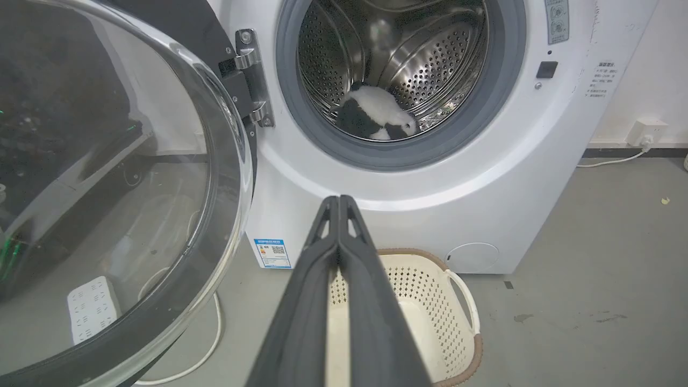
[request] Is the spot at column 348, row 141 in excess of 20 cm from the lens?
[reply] Yep.
